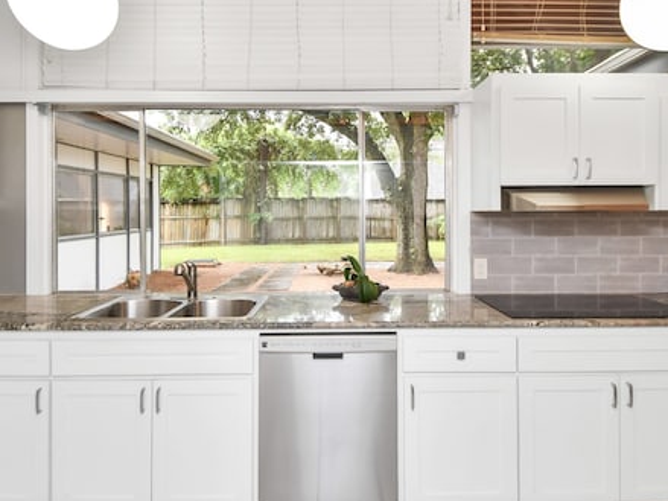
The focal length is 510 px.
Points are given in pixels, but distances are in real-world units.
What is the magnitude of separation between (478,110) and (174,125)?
5.82 feet

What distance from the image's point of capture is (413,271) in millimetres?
3088

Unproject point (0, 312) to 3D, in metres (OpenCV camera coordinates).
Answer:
(-1.61, 0.30, 2.49)

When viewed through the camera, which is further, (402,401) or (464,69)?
(464,69)

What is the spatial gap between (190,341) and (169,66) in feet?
5.27

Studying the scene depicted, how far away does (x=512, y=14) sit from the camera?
2962 mm

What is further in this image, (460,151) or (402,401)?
(460,151)

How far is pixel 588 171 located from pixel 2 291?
3.30 metres

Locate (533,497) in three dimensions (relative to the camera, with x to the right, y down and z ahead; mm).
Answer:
(879, 1080, 2287)

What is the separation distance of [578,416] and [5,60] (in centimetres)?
356

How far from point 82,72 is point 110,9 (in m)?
0.94

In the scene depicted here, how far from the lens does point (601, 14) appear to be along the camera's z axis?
295 centimetres

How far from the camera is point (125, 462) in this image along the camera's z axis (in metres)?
2.29

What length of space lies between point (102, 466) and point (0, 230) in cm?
155

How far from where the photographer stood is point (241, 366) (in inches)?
89.6

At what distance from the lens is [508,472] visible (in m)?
2.29

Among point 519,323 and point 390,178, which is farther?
point 390,178

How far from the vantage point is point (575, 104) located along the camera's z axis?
2.53 metres

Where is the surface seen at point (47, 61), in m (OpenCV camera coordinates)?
(-1.64, -1.09, 2.89)

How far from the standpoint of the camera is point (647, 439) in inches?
90.0

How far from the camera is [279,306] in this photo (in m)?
2.60
